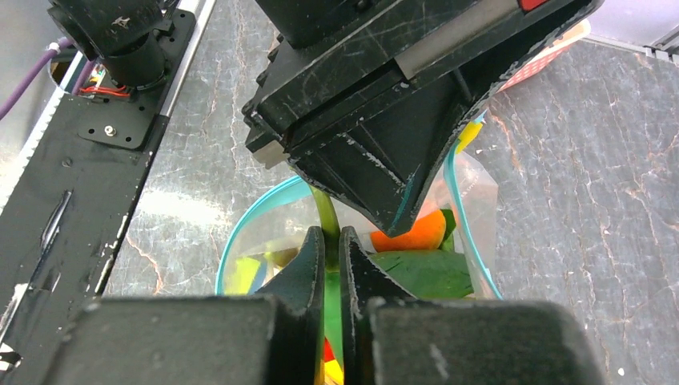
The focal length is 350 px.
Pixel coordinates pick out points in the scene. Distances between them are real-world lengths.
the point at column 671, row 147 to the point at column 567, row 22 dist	22.7 in
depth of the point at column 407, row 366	1.2 in
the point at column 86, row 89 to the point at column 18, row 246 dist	7.2 in
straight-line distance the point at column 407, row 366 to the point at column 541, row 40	3.7 in
